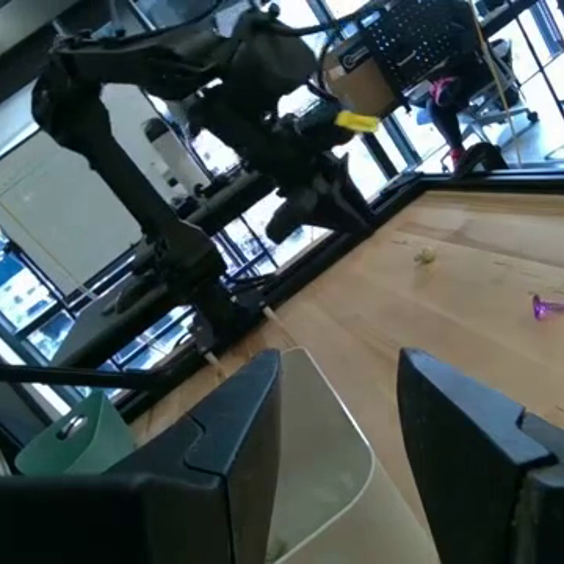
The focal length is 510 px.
Question: Do we move right or left to line up with the small purple trinket at x=544, y=307?
(A) right
(B) left
Answer: (A)

Question: How far away along the pointing direction is the small purple trinket at x=544, y=307 from the gripper fingertips?
(A) 386 mm
(B) 263 mm
Answer: (B)

